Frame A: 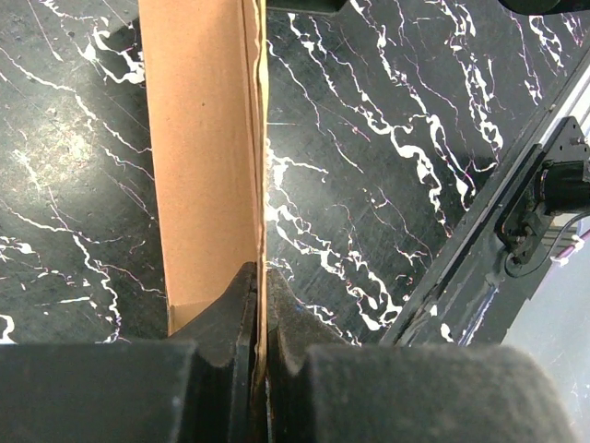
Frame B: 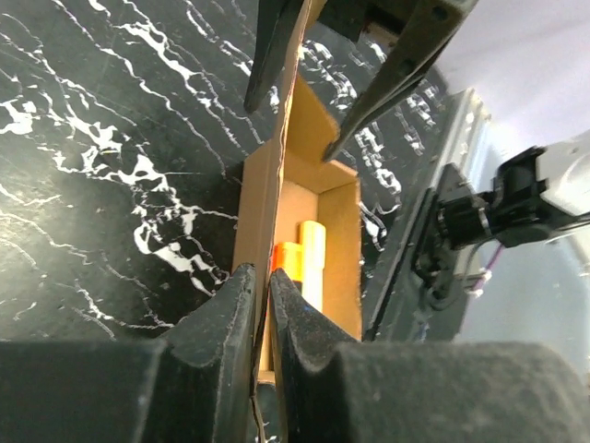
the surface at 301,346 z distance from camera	74 millimeters
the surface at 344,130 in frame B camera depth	246 millimeters
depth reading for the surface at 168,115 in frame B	315 millimeters
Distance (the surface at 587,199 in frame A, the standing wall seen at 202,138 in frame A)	460 millimeters
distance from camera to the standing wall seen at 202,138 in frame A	161 millimeters
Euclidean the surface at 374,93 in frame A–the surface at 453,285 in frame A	224 millimeters
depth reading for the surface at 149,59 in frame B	315 millimeters
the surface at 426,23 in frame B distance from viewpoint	193 millimeters
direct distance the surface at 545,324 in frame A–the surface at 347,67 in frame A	425 millimeters
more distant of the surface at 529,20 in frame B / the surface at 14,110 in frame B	the surface at 529,20 in frame B
